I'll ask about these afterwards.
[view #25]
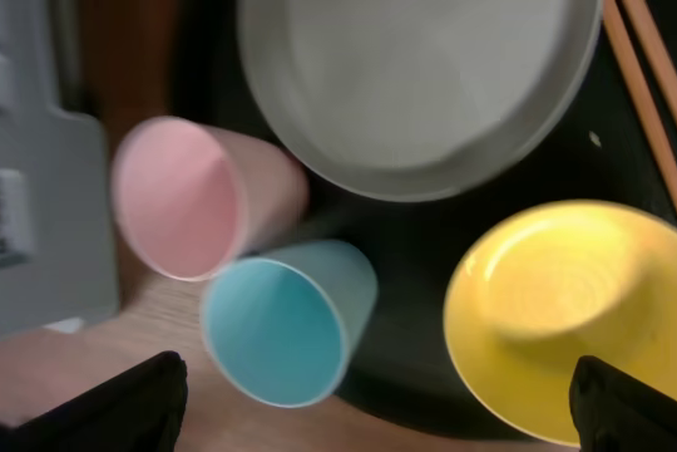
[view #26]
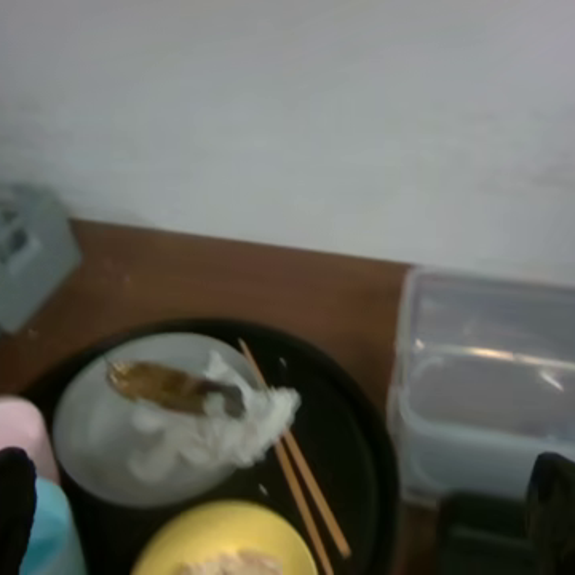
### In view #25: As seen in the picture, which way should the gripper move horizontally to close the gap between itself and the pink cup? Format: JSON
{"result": "left"}

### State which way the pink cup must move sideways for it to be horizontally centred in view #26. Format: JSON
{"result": "right"}

